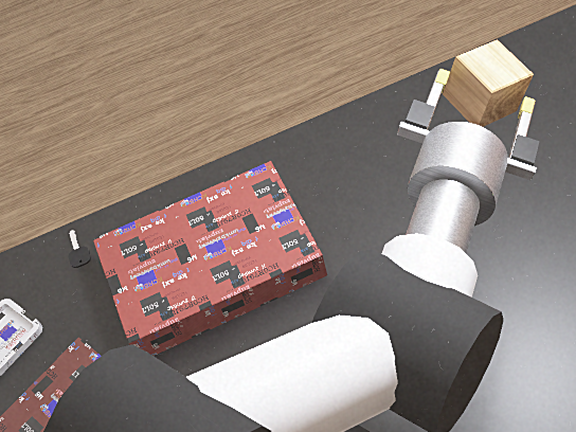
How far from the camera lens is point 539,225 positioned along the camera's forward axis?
1.01 m

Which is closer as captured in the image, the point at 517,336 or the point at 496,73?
the point at 496,73

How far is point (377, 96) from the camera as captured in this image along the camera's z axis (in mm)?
1170

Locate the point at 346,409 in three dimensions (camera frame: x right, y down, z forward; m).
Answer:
(0.038, 0.125, 0.537)

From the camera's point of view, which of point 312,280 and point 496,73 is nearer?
point 496,73

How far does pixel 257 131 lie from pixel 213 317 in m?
1.37

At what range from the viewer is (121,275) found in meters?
1.01

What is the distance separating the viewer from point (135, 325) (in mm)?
967

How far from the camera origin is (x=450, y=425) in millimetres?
588

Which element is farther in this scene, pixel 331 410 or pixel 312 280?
pixel 312 280

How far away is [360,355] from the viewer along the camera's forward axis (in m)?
0.55

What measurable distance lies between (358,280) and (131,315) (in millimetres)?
465

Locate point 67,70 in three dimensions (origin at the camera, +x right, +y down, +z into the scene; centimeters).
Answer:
(-68.1, -44.9, 257.6)

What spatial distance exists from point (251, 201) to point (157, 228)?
0.12 metres

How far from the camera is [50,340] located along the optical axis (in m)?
1.03

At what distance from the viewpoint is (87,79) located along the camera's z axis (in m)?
2.54

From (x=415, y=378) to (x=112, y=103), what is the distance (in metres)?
2.06
